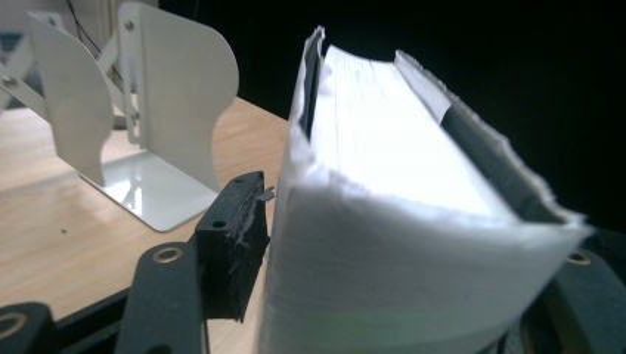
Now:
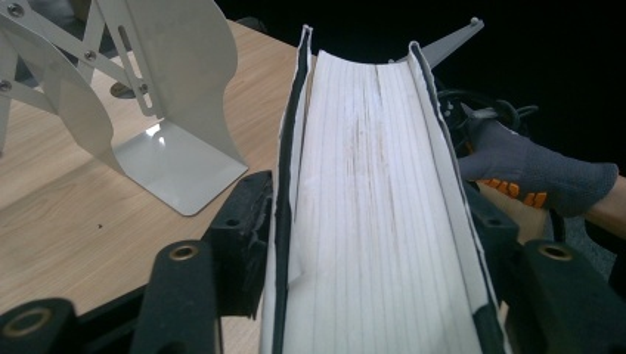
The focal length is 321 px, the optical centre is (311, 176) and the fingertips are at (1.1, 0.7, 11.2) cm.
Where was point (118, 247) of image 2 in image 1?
[81, 252]
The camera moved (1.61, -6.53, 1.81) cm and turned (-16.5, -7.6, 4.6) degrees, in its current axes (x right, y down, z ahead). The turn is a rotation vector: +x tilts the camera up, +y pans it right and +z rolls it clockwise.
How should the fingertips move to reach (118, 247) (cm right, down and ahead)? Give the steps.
Match in image 1: (81, 252)
Lens distortion: small
Without the rotation = (81, 252) rotated by (16.5, 7.6, -4.6) degrees = (148, 171)
Parallax in y = 171 − 247 = -76 px
Pixels from centre = 171 − 176 = -5 px
Depth = (focal length × move down − pixels from centre × move ahead) ÷ parallax = (321 × (-6.53) − (-5) × 1.81) ÷ (-76) = (-2096.13 − (-9.05)) ÷ (-76) = -2087.08 ÷ (-76) = 27.5 cm
Right of the camera ≈ -16.7 cm
Down from the camera ≈ 6.1 cm
From the fingertips = (right, down, depth) − fingertips = (-16.7, 6.1, 27.5) − (1.1, 0.7, 11.2) = (-17.8, 5.4, 16.3) cm
Between the fingers? no
